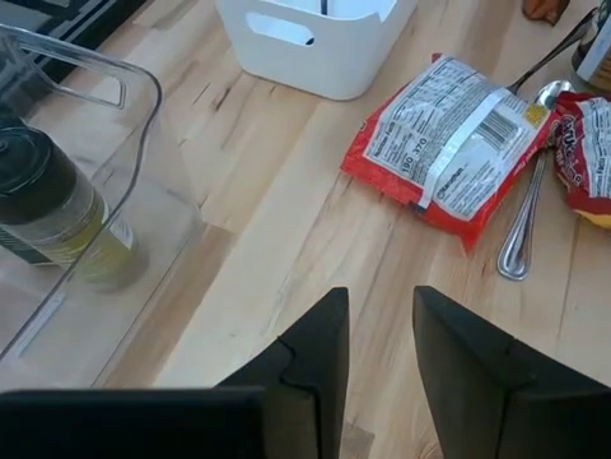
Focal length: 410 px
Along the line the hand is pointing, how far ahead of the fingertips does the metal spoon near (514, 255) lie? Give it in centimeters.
16.4 cm
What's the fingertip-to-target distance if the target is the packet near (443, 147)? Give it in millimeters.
189 mm
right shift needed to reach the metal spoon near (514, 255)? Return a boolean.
true
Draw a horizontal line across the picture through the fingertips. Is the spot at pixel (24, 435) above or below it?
below
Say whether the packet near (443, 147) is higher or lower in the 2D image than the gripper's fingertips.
higher
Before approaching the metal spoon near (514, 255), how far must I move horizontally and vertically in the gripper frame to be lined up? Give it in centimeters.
right 10.3 cm, down 5.5 cm
